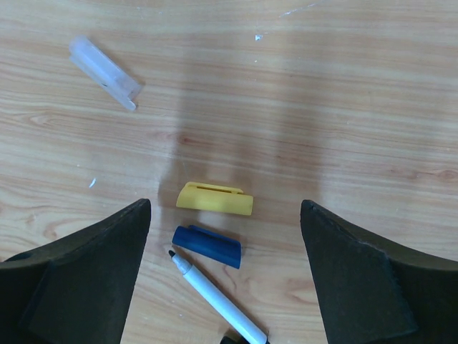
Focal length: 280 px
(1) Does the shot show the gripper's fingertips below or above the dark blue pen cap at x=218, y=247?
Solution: Above.
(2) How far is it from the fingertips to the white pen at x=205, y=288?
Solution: Around 5.4 centimetres.
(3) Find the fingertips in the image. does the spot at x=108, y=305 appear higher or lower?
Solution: Lower.
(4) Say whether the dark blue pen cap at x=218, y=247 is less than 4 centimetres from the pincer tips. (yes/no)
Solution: Yes.
